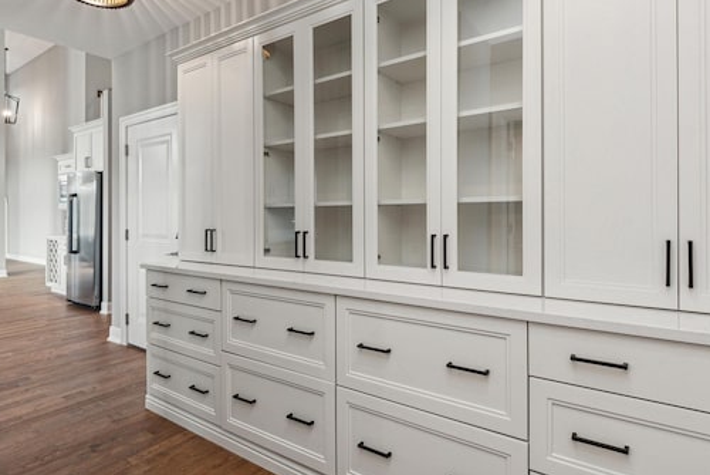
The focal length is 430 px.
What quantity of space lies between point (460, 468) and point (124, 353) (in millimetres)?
3436

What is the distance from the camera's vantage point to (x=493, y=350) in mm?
1511

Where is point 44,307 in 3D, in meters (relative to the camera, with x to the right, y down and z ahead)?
(-4.07, 0.91, 5.77)

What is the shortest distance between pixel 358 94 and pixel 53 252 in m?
6.86

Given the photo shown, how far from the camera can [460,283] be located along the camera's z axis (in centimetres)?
173

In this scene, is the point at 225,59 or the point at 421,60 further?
the point at 225,59

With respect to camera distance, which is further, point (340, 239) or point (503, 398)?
point (340, 239)

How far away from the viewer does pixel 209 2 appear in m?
3.17

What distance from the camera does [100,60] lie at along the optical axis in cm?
763

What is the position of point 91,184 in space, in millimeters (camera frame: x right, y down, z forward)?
(-3447, -711, 5645)

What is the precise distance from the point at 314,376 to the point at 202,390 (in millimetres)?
907

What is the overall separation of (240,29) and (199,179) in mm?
947

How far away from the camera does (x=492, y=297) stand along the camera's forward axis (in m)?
1.60

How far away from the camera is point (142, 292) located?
4039 mm

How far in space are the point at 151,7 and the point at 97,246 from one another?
3410 mm

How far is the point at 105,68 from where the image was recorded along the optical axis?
25.0 feet

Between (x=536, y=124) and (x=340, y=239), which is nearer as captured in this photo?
(x=536, y=124)

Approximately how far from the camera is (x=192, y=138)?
2.75 metres

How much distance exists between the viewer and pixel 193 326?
102 inches

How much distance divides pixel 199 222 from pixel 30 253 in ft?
32.6

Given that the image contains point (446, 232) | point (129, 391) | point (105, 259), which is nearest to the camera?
point (446, 232)

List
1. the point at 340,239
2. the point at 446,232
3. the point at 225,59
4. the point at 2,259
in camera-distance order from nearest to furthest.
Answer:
1. the point at 446,232
2. the point at 340,239
3. the point at 225,59
4. the point at 2,259

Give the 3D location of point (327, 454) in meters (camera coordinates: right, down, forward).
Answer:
(-0.12, 0.97, 1.98)
